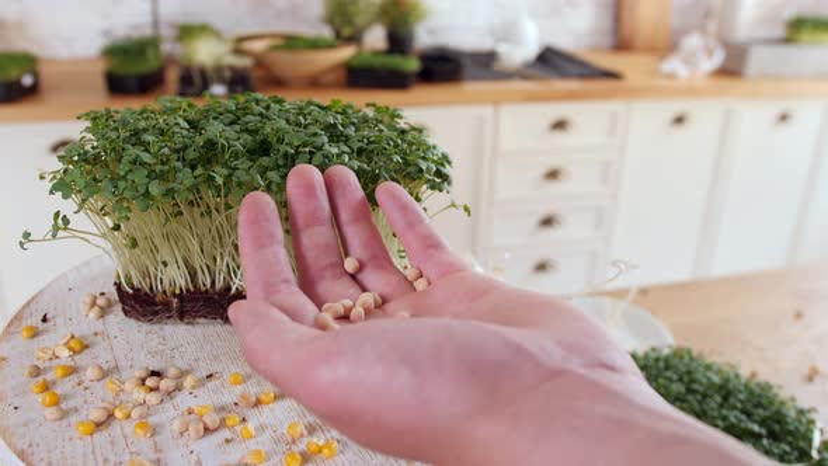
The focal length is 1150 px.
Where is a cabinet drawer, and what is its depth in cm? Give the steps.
Location: (559, 125)
Edges: (500, 128), (621, 122)
Apparent size = √((621 - 500)² + (128 - 122)²) = 121 px
Actual size ≈ 42.0 cm
Distance from the camera = focal length × actual size / apparent size = 1150 × 42.0 / 121 = 399.2 cm
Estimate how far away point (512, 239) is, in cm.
420.4
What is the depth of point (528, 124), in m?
3.940
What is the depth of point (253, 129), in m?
2.183
